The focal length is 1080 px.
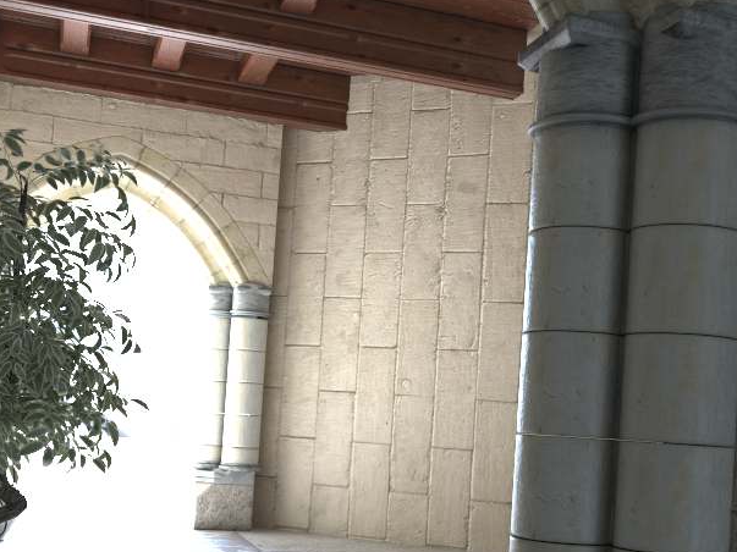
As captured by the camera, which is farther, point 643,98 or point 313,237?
point 313,237

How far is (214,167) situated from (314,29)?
1734 mm

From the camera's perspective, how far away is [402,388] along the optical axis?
7541 millimetres

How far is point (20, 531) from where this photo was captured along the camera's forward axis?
690cm

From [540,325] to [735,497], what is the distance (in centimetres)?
58

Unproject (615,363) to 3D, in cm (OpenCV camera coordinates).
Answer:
(54, 19, 234)

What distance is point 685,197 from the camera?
2.27 meters

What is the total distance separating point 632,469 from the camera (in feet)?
7.35

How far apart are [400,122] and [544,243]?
555cm

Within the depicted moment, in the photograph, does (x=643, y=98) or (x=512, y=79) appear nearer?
(x=643, y=98)

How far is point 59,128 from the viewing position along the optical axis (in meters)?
7.67

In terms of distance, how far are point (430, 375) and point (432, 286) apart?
24.5 inches

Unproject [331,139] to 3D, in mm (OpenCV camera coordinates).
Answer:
(-260, -987, 8131)

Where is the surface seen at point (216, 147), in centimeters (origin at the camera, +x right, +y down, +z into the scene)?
(-106, -90, 794)

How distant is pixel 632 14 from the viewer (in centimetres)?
244

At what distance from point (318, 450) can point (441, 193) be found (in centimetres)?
203

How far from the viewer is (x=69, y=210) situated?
3.24 meters

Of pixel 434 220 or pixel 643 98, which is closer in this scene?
pixel 643 98

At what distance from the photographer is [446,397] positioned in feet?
24.2

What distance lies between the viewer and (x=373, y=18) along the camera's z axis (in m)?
6.63

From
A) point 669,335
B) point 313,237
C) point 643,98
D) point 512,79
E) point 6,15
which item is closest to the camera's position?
point 669,335

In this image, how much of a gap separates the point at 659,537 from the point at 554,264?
0.64 m

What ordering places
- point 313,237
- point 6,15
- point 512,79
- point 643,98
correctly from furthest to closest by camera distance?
point 313,237 > point 6,15 > point 512,79 > point 643,98
